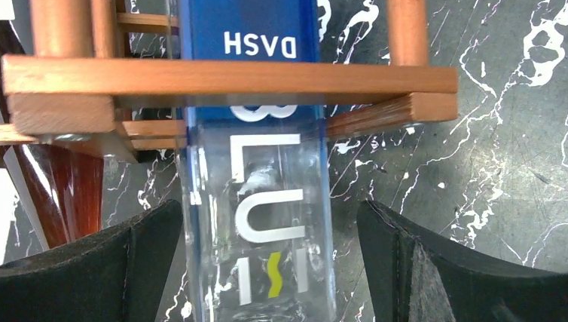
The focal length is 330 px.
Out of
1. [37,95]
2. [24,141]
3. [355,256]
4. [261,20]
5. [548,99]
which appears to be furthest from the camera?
[355,256]

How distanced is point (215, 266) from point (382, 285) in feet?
0.209

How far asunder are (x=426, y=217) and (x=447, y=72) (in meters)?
0.176

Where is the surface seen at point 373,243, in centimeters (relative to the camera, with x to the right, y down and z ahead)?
(3.4, 3.2, 12.5)

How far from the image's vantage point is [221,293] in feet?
0.426

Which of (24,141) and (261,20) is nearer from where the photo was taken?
(261,20)

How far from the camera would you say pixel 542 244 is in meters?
0.223

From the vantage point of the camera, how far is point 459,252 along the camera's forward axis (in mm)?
83

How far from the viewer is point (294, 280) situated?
13.9 cm

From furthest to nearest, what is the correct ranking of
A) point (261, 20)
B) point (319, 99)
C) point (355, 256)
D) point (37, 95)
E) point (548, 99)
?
point (355, 256) → point (548, 99) → point (261, 20) → point (319, 99) → point (37, 95)

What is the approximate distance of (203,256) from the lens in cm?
12.8

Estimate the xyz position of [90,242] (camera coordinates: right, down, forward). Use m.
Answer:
(-0.055, 0.023, 0.092)

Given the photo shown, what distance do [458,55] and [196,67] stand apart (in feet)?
0.743

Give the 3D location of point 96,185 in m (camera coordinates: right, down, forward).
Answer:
(-0.133, 0.018, 0.230)

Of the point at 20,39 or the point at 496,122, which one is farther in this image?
the point at 496,122

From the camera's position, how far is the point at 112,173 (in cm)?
40.4

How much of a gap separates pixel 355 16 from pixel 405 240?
233 mm

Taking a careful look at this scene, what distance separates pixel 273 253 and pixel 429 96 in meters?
0.084

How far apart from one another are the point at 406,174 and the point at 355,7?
0.476 feet

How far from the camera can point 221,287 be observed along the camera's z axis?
0.130 meters

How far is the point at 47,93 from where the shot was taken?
76 mm

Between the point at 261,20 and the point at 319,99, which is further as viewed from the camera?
the point at 261,20

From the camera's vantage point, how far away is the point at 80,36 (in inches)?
3.26
